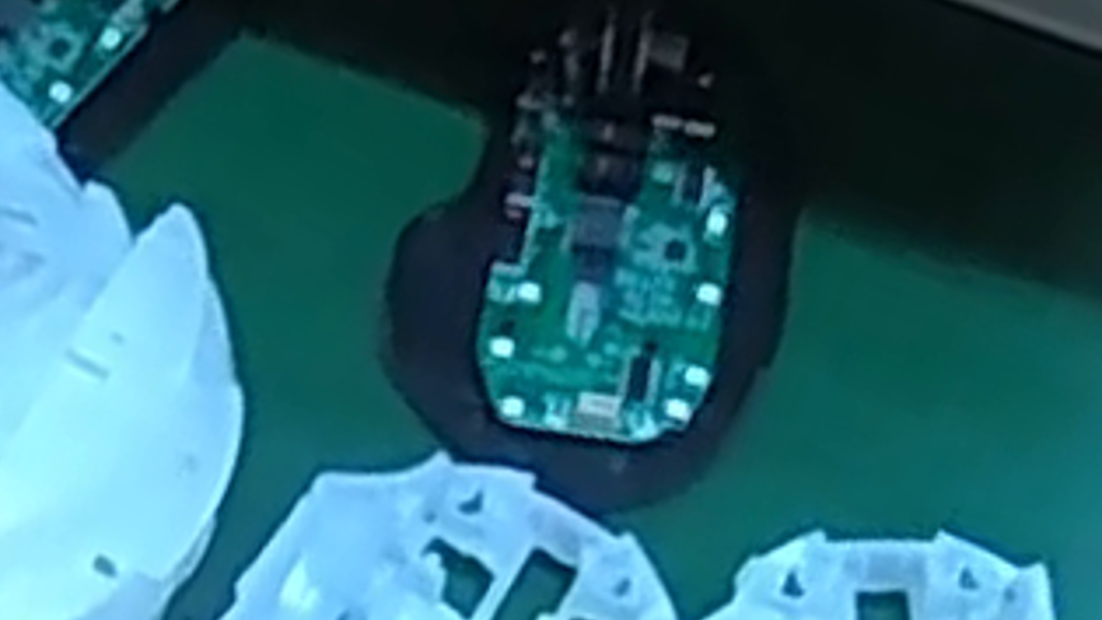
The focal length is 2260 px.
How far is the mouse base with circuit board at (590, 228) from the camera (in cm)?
44.1
